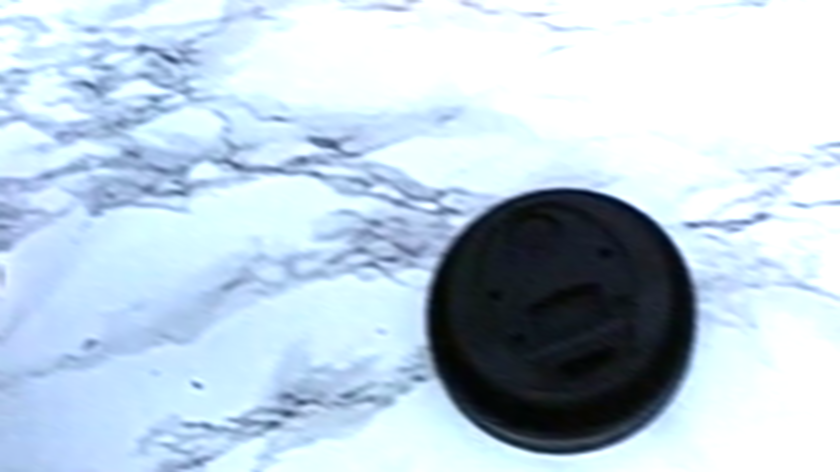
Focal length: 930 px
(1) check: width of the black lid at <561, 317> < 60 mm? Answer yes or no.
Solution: no
